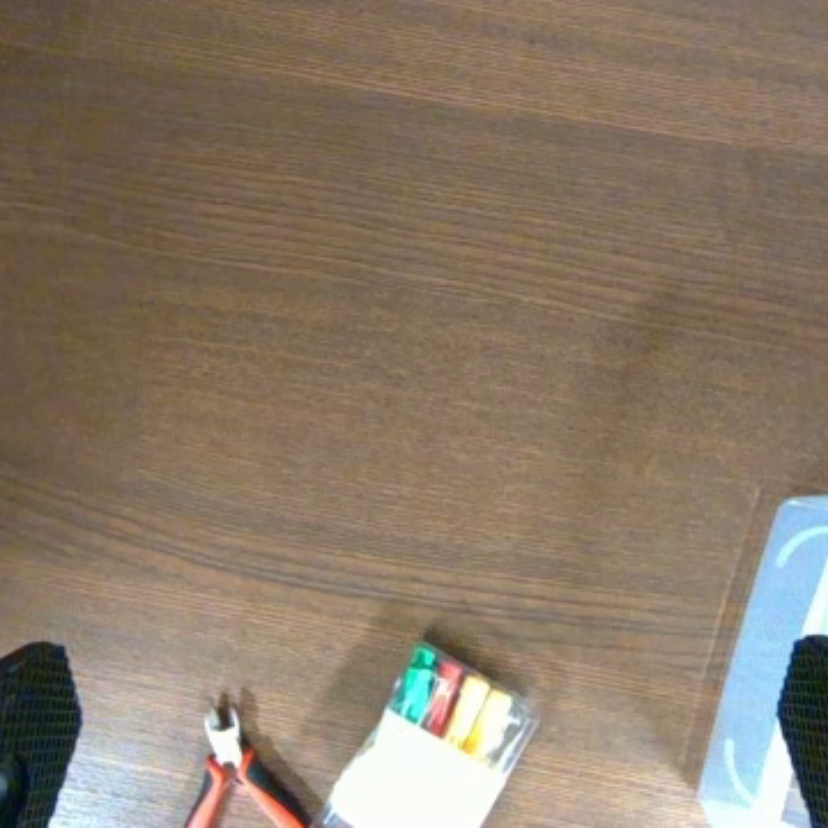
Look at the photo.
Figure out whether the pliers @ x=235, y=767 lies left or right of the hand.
left
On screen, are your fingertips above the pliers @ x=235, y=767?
yes
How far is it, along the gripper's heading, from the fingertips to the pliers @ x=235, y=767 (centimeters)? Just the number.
18.7
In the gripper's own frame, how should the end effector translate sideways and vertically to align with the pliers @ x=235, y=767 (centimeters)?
9.9 left and 25.1 down
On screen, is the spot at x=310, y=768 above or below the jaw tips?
below
